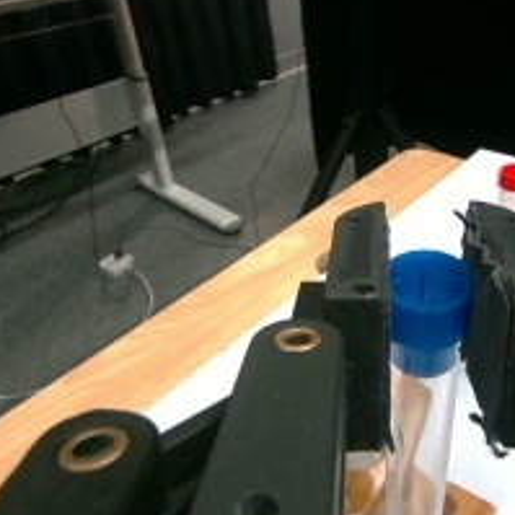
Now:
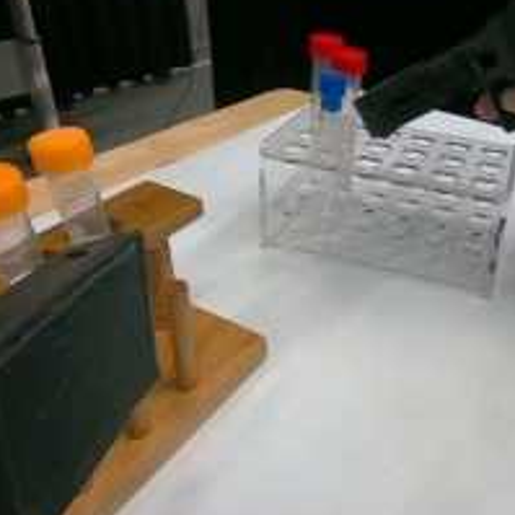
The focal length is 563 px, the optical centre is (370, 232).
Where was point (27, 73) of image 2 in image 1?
[136, 108]
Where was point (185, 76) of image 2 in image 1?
[271, 88]
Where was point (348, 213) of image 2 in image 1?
out of view
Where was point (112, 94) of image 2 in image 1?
[206, 113]
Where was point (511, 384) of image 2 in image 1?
out of view
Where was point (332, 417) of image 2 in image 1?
out of view
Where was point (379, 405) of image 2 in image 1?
out of view
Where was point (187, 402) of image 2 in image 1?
out of view
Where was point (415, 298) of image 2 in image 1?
out of view
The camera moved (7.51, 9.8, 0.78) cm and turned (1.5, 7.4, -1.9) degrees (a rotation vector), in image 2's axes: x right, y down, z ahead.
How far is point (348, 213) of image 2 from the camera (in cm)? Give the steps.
Same point in image 1: out of view, so can't triangulate
Estimated depth ≈ 35.3 cm
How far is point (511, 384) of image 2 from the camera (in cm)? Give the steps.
Same point in image 1: out of view, so can't triangulate
Estimated depth ≈ 28.9 cm
